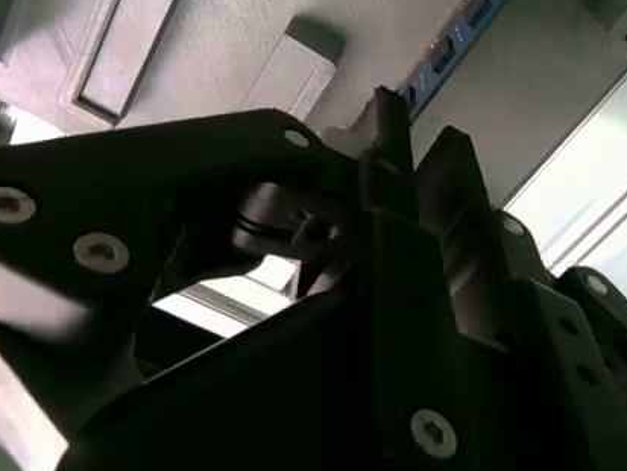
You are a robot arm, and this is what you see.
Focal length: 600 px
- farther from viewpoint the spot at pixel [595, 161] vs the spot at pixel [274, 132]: The spot at pixel [595, 161].
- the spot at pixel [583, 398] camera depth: 7.9 centimeters.
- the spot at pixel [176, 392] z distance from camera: 6.8 centimeters.
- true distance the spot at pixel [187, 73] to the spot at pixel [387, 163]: 8.8 centimeters.
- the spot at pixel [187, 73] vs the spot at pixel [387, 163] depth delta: 6.1 centimeters.
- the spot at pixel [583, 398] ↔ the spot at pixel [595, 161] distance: 13.5 centimeters.
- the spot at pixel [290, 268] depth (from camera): 23.7 centimeters.
